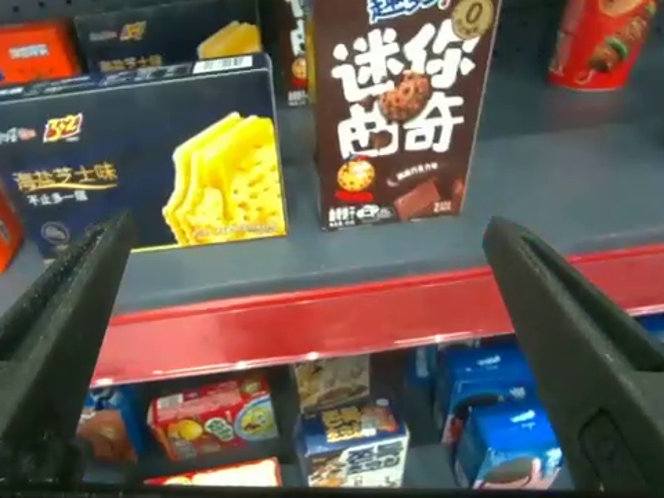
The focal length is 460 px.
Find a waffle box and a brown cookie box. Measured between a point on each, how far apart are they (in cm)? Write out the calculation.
Waffle box: pixel (148, 140), depth ≈ 24.6 cm
Brown cookie box: pixel (400, 53), depth ≈ 22.4 cm
Offset in the image plane ≈ 13.6 cm
Depth offset = 24.6 - 22.4 = 2.2 cm
Distance = √(offset in the image plane² + depth offset²) = √(13.6² + 2.2²) = 13.8 cm
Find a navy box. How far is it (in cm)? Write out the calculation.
Pixel: (144, 35)
Edges: (81, 42), (258, 21)
Apparent size = √((258 - 81)² + (42 - 21)²) = 178 px
Real size ≈ 16.0 cm
Distance from the camera = focal length × real size / apparent size = 460 × 16.0 / 178 = 41.3 cm
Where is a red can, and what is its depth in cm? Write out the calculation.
Pixel: (606, 25)
Edges: (561, 30), (639, 51)
Apparent size = √((639 - 561)² + (51 - 30)²) = 81 px
Real size ≈ 6.8 cm
Distance from the camera = focal length × real size / apparent size = 460 × 6.8 / 81 = 38.6 cm
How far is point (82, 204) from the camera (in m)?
0.272
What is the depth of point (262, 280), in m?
0.266
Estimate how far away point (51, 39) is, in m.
0.392
